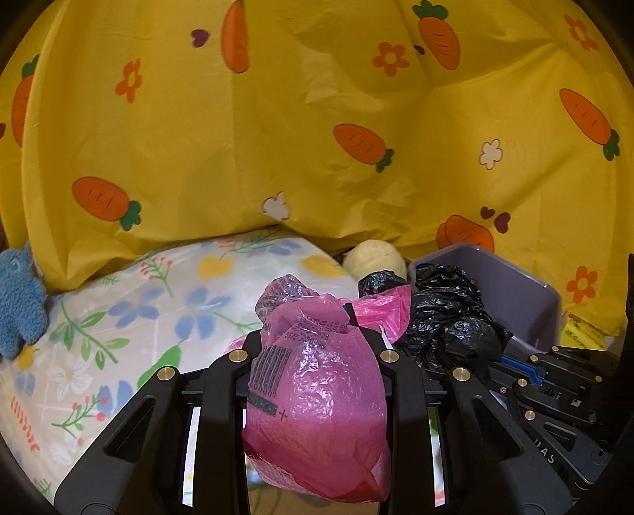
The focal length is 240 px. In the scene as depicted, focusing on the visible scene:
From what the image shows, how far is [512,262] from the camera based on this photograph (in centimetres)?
41.1

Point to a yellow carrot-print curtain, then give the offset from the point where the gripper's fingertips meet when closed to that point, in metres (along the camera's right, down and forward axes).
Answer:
[317, 118], offset (0.007, -0.309, 0.308)

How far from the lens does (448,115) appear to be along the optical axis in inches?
17.26

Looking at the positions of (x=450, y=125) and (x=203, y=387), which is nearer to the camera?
(x=203, y=387)

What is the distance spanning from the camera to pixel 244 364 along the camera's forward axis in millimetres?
82

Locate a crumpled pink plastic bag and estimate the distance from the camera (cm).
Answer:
(317, 415), 6.2 cm

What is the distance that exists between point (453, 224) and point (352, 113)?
0.336 m

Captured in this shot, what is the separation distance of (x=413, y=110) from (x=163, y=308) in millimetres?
653

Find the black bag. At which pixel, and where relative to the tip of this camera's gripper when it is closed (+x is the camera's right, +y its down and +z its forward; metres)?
(447,317), offset (0.087, 0.007, 0.004)

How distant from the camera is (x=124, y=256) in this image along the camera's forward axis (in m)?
0.377

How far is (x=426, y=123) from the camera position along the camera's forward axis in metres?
0.485

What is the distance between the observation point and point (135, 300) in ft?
1.017

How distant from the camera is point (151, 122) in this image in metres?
0.275

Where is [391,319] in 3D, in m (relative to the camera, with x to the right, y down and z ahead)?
(0.043, 0.038, 0.126)

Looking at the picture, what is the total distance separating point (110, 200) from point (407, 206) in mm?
689

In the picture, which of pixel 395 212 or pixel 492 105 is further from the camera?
pixel 395 212

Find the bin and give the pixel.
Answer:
(528,292)

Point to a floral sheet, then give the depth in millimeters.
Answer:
[138,317], 286 millimeters

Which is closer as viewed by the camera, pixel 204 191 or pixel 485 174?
pixel 204 191

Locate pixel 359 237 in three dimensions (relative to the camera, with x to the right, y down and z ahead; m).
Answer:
(0.111, -0.038, 0.585)

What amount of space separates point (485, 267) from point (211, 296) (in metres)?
0.478

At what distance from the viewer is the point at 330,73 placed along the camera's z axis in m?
0.395

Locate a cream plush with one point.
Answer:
(372, 257)
